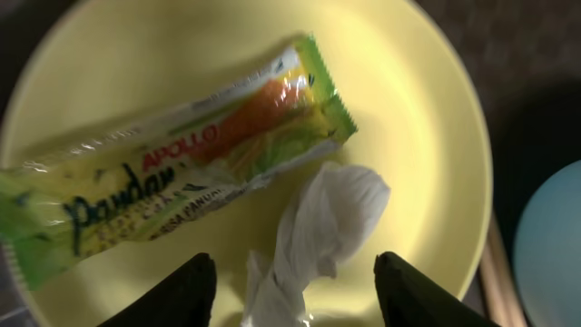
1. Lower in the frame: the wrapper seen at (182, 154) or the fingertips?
The fingertips.
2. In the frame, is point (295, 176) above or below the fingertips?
Above.
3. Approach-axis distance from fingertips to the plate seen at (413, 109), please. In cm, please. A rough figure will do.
6 centimetres.
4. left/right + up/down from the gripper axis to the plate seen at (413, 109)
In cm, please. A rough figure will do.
6 centimetres to the right / 4 centimetres up.
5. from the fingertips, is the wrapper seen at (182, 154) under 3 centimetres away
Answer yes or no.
No.
